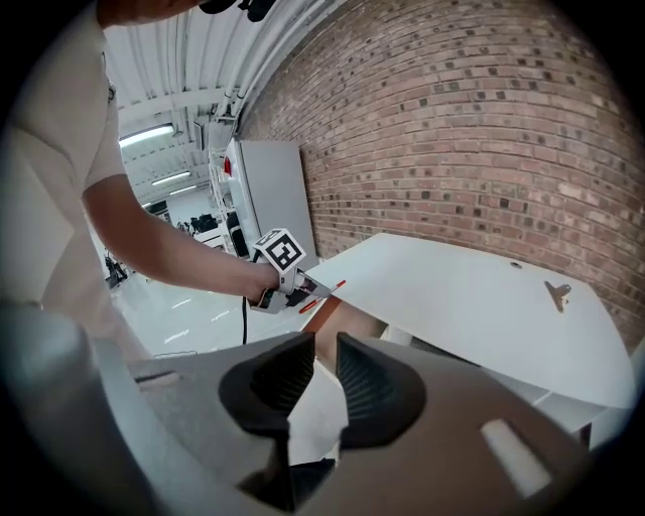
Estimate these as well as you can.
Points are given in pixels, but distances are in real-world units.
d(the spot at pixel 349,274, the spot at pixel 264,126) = 223 cm.
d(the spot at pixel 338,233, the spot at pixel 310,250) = 39 cm.
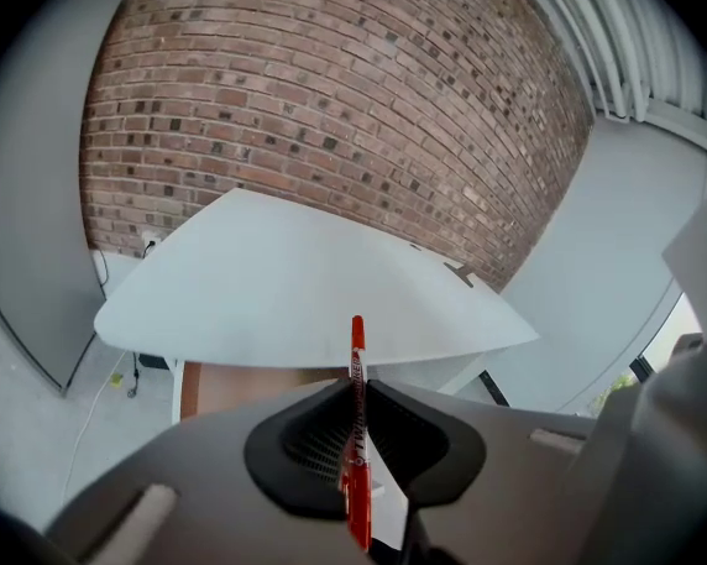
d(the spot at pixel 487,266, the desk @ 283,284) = 139 cm.
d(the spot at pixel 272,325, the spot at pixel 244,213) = 34 cm.
